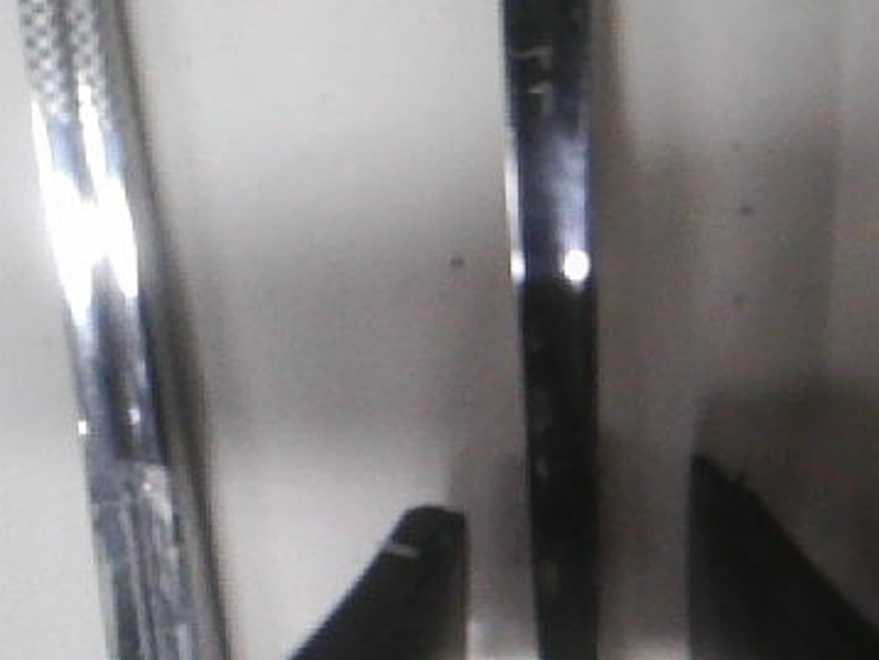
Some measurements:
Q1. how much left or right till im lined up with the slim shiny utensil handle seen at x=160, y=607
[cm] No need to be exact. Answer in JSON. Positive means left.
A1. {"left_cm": 5}

